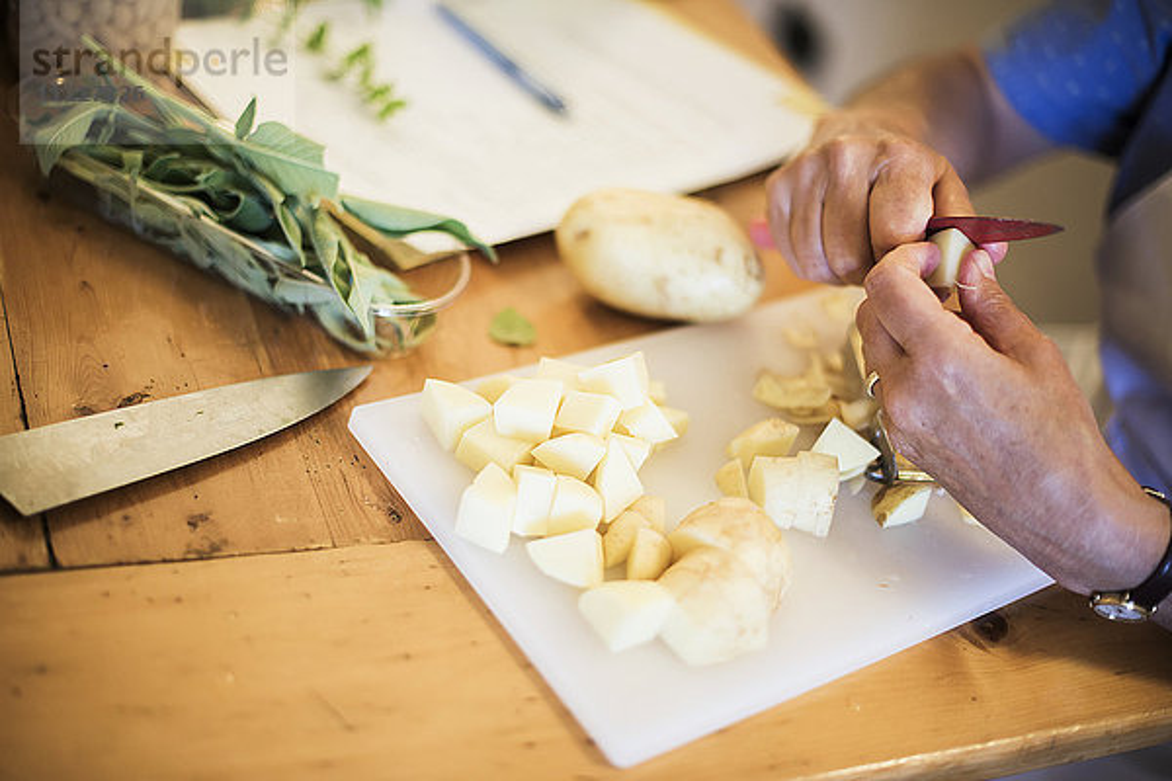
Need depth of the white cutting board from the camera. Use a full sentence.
The camera depth at the white cutting board is 686 millimeters.
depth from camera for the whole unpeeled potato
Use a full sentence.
The camera sees the whole unpeeled potato at a depth of 804 millimeters.
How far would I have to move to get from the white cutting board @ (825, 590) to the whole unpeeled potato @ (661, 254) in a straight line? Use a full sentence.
Measured point to point, the white cutting board @ (825, 590) and the whole unpeeled potato @ (661, 254) are 211 millimeters apart.
